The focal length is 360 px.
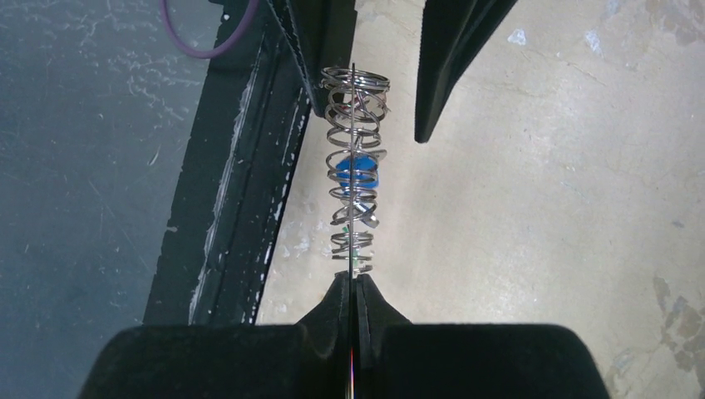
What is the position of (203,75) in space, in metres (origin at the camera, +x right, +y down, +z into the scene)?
(-0.160, -0.132, 0.367)

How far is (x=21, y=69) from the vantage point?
0.38 meters

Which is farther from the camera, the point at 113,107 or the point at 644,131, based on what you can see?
the point at 113,107

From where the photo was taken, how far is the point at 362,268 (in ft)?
1.18

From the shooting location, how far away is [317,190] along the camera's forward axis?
0.37m

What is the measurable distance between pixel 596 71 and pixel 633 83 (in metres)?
0.04

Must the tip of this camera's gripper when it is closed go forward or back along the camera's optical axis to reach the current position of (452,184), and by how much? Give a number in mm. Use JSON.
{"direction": "forward", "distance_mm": 207}

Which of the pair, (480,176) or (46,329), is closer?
(480,176)

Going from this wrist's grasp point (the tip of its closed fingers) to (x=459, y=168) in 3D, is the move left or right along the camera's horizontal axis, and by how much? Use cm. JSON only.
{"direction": "right", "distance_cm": 10.0}

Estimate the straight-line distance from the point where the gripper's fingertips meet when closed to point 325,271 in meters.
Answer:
0.22

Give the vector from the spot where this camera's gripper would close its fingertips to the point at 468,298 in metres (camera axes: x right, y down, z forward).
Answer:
(0.109, 0.066, 0.206)

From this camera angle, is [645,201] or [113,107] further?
[113,107]

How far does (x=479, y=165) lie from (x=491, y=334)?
33.8cm

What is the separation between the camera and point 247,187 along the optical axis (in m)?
0.37

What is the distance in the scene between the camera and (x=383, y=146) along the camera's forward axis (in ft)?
1.18

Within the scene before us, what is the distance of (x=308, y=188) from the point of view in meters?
0.37

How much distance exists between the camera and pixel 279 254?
0.37m

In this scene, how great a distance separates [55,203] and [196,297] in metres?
0.18

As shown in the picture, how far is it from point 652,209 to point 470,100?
0.20 m

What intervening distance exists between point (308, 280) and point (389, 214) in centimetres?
10.6

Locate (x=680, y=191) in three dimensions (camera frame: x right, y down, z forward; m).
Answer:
(0.304, -0.012, 0.338)

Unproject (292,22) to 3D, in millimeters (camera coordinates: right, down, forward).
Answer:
(-26, -71, 141)

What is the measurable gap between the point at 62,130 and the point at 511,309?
499mm

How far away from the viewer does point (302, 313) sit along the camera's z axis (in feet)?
1.21

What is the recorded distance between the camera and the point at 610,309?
343mm
